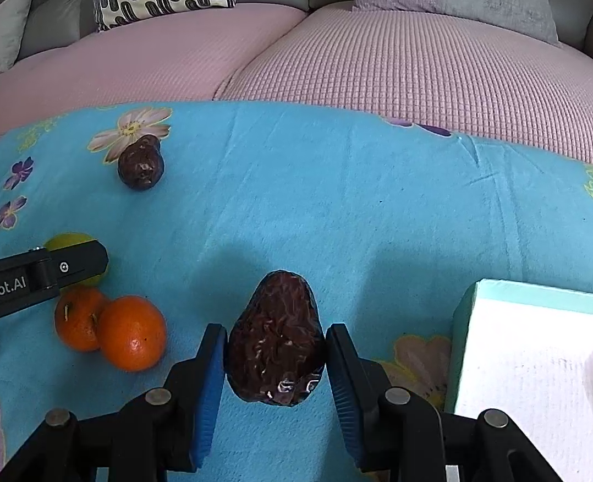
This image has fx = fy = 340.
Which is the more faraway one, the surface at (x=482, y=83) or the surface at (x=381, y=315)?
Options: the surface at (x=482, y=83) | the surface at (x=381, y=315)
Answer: the surface at (x=482, y=83)
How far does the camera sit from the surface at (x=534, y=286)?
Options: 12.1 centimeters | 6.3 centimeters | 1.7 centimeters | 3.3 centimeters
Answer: 12.1 centimeters
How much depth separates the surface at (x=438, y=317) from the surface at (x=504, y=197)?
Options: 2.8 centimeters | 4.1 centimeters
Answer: 4.1 centimeters
